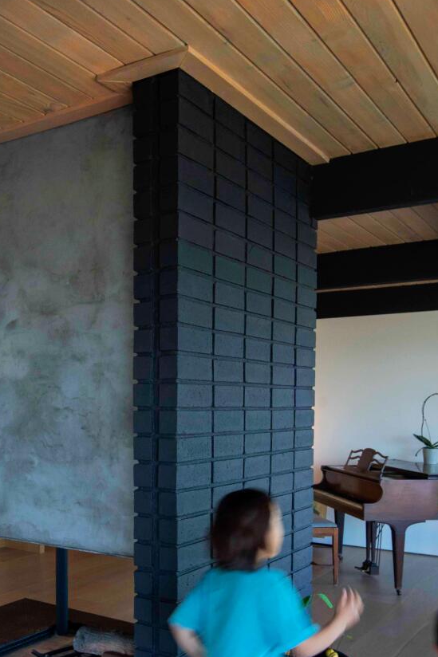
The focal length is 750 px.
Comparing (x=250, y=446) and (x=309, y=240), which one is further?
(x=309, y=240)

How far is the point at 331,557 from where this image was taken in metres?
7.03

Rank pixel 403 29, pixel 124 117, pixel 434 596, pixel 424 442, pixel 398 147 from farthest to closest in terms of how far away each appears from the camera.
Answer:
1. pixel 424 442
2. pixel 434 596
3. pixel 398 147
4. pixel 124 117
5. pixel 403 29

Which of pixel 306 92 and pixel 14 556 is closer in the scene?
pixel 306 92

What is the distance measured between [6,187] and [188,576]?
78.2 inches

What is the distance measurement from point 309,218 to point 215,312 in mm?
1252

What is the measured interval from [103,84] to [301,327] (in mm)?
1778

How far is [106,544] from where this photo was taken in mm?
3180

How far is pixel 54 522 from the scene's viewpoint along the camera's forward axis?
11.0ft

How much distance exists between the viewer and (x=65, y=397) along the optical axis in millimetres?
3319

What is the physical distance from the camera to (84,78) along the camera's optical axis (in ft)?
9.68

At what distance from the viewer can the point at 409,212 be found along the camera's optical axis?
5.33 m

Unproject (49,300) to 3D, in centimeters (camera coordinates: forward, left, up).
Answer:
(339, 79, 13)

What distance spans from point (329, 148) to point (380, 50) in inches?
43.9

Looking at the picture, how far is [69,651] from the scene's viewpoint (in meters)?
3.84

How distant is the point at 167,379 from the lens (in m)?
2.89

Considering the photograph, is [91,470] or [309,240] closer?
[91,470]

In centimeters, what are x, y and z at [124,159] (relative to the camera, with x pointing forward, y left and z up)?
(318, 41, 73)

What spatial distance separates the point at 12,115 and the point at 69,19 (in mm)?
935

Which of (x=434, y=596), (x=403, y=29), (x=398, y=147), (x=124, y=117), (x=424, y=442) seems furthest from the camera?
(x=424, y=442)

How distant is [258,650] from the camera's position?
2094 millimetres

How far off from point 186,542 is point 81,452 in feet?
2.10

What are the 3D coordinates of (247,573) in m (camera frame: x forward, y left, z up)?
(2.15, -0.07, -0.68)
